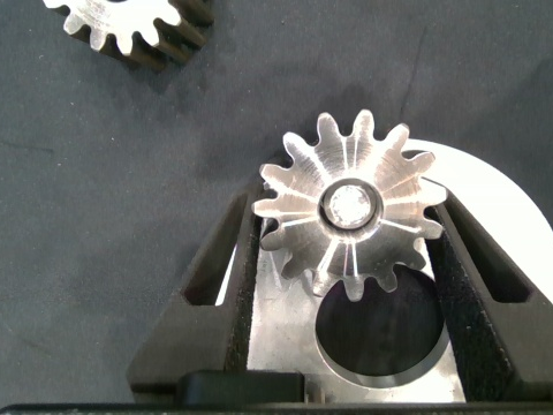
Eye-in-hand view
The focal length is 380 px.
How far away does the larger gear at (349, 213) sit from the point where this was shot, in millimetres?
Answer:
99 millimetres.
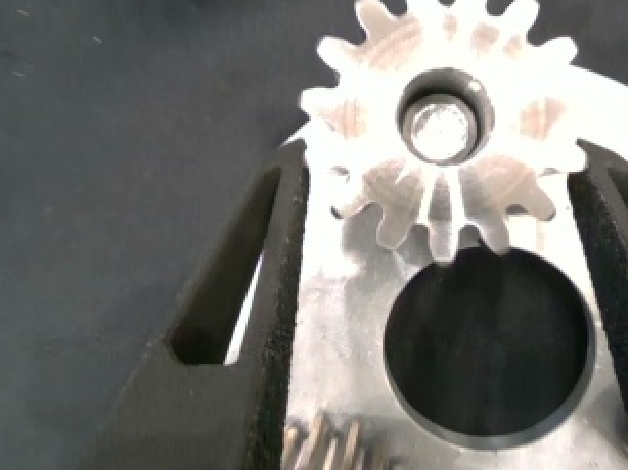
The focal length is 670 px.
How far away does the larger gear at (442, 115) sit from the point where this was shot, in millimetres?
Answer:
107 millimetres.
